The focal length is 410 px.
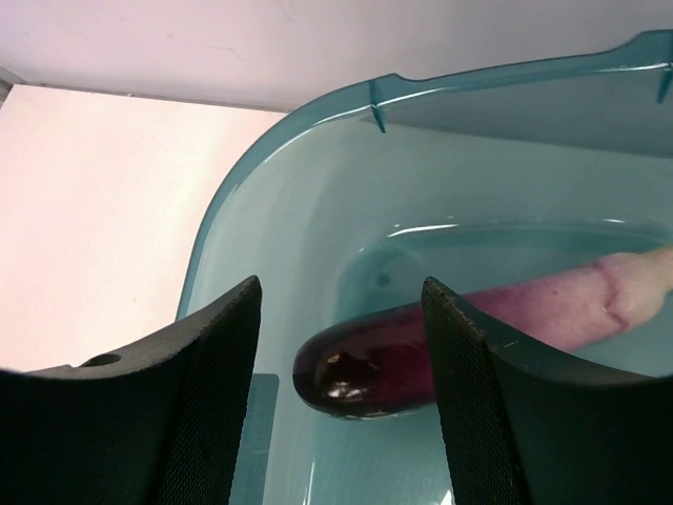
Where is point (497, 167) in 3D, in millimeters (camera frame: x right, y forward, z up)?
(85, 220, 40)

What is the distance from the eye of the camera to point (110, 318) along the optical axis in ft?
1.028

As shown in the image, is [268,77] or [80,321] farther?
[80,321]

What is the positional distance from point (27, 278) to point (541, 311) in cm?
41.0

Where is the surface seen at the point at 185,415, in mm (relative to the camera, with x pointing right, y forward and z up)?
(-29, 77, -33)

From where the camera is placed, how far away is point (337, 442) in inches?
8.44

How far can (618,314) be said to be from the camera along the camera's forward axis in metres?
0.179

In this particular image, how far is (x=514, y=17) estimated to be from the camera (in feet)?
0.570

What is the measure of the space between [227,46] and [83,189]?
214 millimetres

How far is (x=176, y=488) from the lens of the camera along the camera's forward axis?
73 mm

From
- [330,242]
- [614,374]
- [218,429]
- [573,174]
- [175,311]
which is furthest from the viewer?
[175,311]

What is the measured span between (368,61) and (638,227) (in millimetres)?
165

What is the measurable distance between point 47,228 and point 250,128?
0.732ft

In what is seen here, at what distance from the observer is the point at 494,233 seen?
23.0cm

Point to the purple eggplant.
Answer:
[421,354]

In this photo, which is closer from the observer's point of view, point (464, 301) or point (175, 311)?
point (464, 301)

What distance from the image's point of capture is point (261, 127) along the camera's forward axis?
12.28 inches

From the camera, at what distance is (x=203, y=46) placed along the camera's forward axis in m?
0.268
